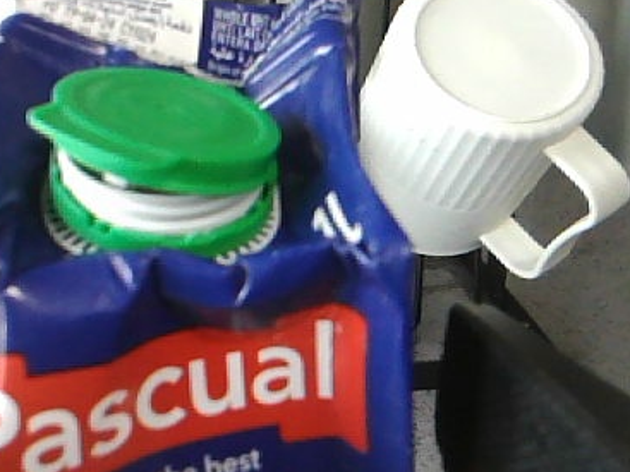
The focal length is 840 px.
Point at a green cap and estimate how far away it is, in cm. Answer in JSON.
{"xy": [165, 129], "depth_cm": 10.3}
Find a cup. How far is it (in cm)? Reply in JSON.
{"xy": [481, 90], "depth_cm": 29.3}
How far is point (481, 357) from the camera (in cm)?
9.7
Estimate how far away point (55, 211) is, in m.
0.107
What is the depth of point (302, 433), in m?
0.106
